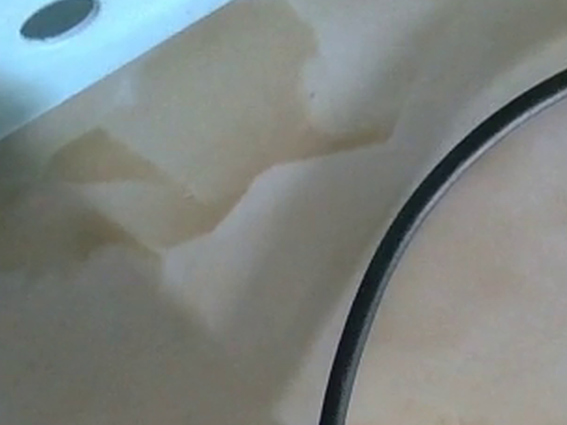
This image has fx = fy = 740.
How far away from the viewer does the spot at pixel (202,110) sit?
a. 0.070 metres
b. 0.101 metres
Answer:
b. 0.101 metres
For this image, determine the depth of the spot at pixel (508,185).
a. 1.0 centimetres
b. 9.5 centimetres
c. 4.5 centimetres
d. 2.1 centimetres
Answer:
b. 9.5 centimetres
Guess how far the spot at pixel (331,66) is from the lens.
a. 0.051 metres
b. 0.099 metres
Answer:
b. 0.099 metres
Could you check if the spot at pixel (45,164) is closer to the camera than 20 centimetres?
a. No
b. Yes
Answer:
b. Yes
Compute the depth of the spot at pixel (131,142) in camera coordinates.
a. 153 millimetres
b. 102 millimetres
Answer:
b. 102 millimetres
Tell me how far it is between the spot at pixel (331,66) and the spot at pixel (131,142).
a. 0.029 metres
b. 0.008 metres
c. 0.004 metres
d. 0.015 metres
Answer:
a. 0.029 metres
